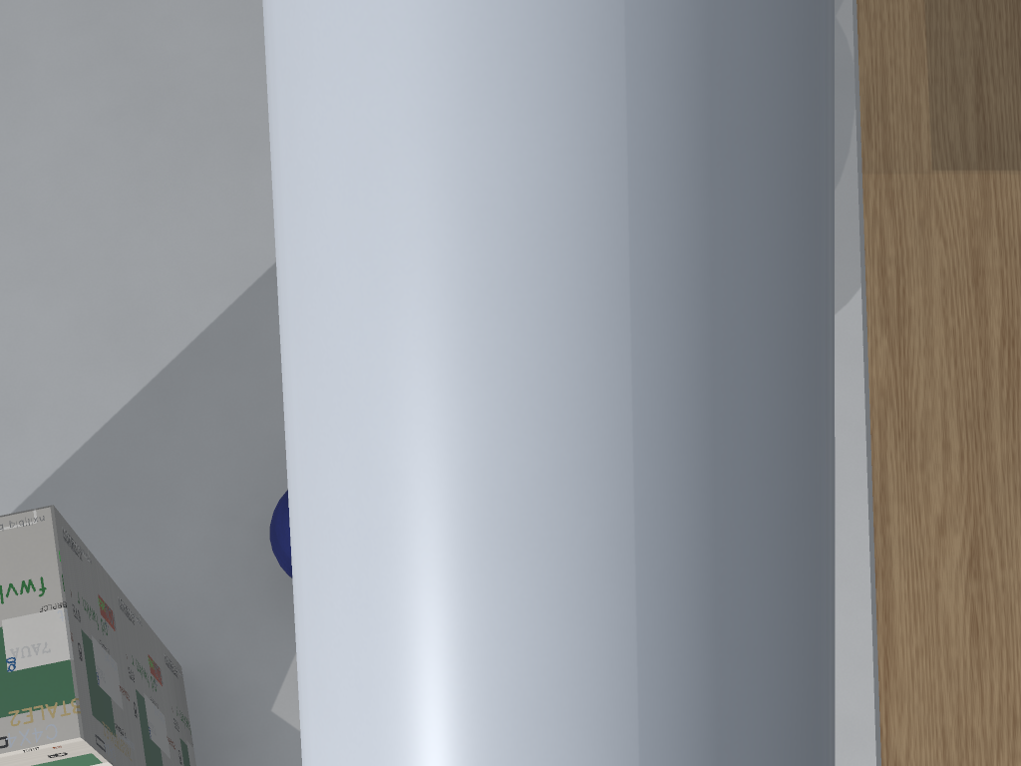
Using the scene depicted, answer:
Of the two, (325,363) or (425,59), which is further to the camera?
(325,363)

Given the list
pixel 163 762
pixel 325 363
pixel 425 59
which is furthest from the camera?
pixel 163 762

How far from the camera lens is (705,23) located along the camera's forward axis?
27.9 centimetres

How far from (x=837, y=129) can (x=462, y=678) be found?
622mm

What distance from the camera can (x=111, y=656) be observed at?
676 millimetres

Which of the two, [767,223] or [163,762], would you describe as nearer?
[767,223]

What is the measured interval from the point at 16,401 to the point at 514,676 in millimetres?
600

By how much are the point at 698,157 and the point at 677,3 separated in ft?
0.064

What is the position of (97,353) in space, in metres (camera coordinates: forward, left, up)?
(0.864, 0.161, 0.011)

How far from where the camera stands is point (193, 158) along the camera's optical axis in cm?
89.3

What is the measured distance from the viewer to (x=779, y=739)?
0.306 meters

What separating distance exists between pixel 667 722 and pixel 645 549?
24mm

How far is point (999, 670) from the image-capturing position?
4.764 ft

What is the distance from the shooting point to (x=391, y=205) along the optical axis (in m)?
0.284

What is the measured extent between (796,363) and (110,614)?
0.430 metres

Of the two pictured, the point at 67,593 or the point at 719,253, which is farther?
the point at 67,593

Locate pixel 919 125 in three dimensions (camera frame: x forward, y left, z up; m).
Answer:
(1.595, -0.294, 0.185)

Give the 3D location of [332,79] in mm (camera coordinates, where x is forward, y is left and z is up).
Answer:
(287, 23, 39)

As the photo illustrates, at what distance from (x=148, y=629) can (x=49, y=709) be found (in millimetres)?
146

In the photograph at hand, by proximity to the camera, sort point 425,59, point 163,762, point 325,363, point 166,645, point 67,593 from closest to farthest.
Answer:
point 425,59, point 325,363, point 67,593, point 163,762, point 166,645

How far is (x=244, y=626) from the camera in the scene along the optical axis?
823mm

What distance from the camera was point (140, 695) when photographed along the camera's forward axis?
2.343 ft

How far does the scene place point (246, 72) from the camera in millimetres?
905
